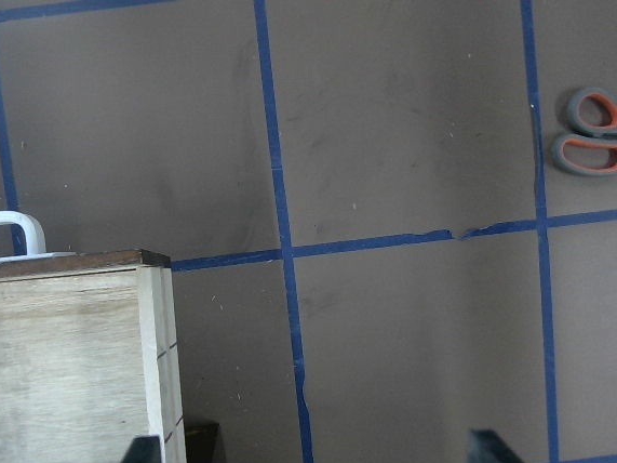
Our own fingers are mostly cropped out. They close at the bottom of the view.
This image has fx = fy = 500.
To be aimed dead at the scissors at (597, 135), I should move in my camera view up.
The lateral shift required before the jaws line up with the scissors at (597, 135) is 0.276 m right.
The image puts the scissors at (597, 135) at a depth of 0.449 m.
